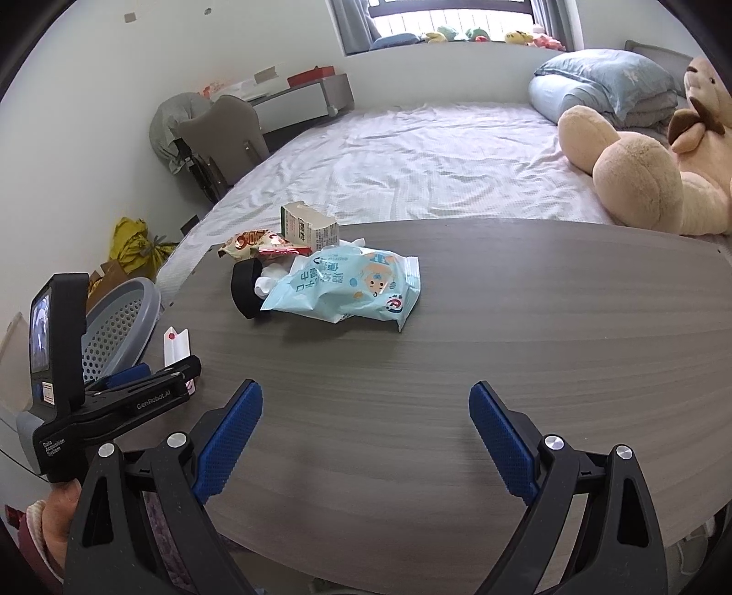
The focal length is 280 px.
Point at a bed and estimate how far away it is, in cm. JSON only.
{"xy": [412, 156], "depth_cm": 67.4}
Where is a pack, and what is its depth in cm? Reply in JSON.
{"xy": [348, 289], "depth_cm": 19.0}
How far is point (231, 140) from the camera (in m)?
1.051
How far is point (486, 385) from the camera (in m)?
0.108
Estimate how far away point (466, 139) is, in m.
0.724
